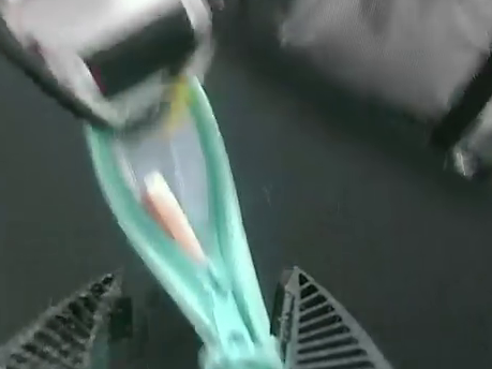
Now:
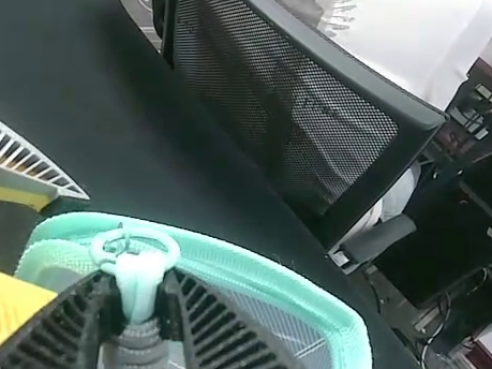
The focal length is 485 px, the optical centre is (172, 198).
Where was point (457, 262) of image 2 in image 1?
out of view
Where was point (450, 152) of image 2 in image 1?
out of view
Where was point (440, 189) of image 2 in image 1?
out of view
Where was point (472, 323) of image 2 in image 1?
out of view
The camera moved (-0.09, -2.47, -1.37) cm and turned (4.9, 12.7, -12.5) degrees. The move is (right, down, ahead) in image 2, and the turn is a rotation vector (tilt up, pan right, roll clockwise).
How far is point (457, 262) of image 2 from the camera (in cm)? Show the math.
Match in image 1: out of view, so can't triangulate
Depth by eye ≈ 113.4 cm
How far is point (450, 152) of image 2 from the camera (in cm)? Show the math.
Match in image 1: out of view, so can't triangulate
Depth by eye ≈ 116.3 cm
